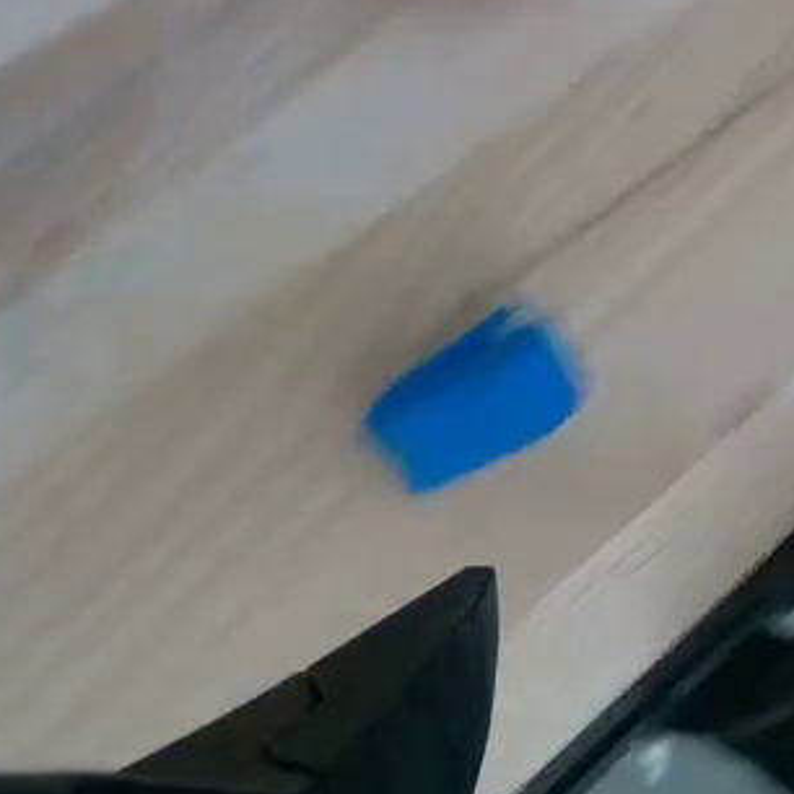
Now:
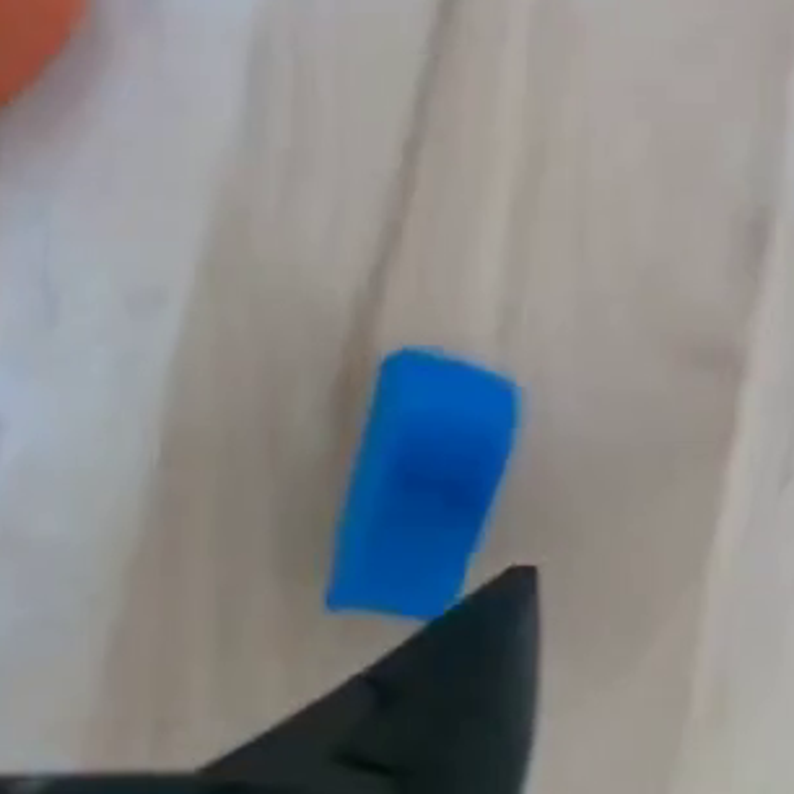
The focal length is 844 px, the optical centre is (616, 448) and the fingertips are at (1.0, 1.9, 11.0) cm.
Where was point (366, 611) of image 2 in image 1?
[388, 451]
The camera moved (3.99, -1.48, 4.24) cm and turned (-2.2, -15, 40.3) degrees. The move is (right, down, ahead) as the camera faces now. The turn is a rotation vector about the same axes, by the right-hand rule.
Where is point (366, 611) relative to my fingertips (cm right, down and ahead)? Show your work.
In image 1: (388, 451)
Lens distortion: small
Corrected for the turn = (388, 451) rotated by (2.2, 15, -40.3) degrees = (640, 490)
Parallax in x = 640 − 366 = 274 px
Pixels from centre = 640 − 616 = 24 px
Depth = (focal length × move right − pixels from centre × move ahead) / parallax = (844 × 3.99 − 24 × 4.24) / 274 = (3367.56 − 101.76) / 274 = 3265.8 / 274 = 11.9 cm
Right of the camera = (x − centre x) × depth / focal length = (366 − 616) × 11.9 / 844 = -3.5 cm
Down from the camera = (y − centre y) × depth / focal length = (611 − 448) × 11.9 / 844 = 2.3 cm
From the fingertips = (right, down, depth) − fingertips = (-3.5, 2.3, 11.9) − (1.0, 1.9, 11.0) = (-4.5, 0.4, 0.9) cm
Between the fingers? maybe
